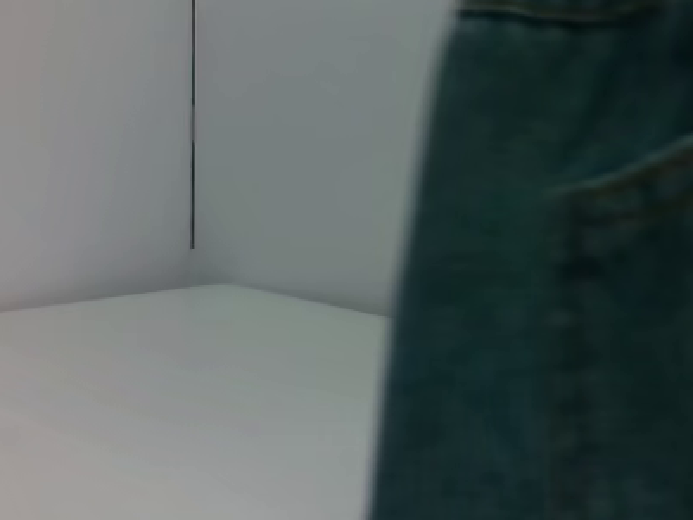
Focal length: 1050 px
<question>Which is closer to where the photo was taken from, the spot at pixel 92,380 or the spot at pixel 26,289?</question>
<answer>the spot at pixel 92,380</answer>
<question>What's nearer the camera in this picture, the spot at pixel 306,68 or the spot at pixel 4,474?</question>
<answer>the spot at pixel 4,474</answer>
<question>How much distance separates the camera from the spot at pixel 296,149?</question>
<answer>around 106.0 cm</answer>
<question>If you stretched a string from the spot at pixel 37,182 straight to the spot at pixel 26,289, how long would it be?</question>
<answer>around 10.4 cm</answer>
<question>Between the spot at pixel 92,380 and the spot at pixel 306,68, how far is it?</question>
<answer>around 41.9 cm</answer>
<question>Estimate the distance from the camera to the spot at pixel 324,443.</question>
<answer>around 61.8 cm</answer>
